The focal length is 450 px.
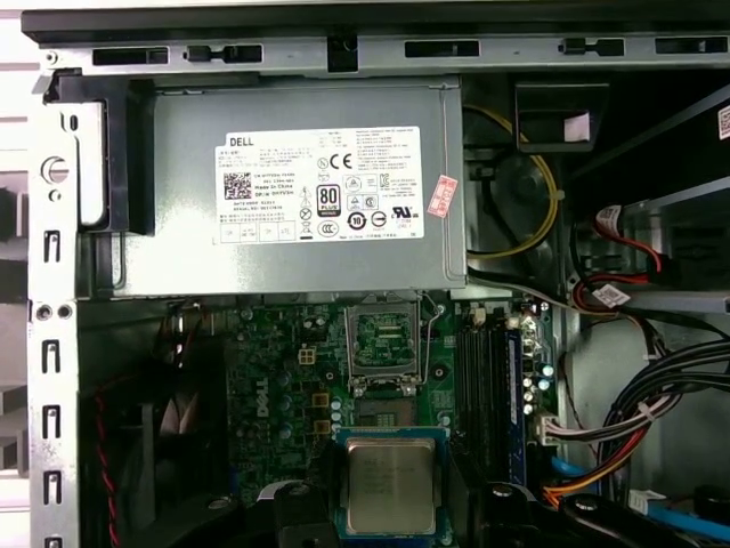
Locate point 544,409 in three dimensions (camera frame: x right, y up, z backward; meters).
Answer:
(0.122, -0.088, -0.305)

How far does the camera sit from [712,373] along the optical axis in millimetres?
237

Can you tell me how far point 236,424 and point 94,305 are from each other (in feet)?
0.56

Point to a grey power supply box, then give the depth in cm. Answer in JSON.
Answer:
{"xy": [297, 182], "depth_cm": 17.0}

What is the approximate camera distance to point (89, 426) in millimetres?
160

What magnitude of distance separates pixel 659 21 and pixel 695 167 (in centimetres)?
7.3

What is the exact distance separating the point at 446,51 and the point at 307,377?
22.1 cm

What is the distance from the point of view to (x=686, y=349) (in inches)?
9.87

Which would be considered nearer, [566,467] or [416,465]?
[416,465]

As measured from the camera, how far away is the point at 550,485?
0.925ft

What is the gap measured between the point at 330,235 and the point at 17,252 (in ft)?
0.92

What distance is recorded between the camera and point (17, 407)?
0.30 meters

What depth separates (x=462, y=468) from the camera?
0.13m

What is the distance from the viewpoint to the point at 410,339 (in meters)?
0.31

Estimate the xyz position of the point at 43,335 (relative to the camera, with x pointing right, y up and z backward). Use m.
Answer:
(-0.110, -0.019, -0.153)

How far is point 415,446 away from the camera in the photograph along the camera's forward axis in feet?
0.48

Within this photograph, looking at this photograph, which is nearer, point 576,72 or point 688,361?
point 576,72

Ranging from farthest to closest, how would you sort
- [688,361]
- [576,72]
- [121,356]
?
[688,361] > [121,356] > [576,72]
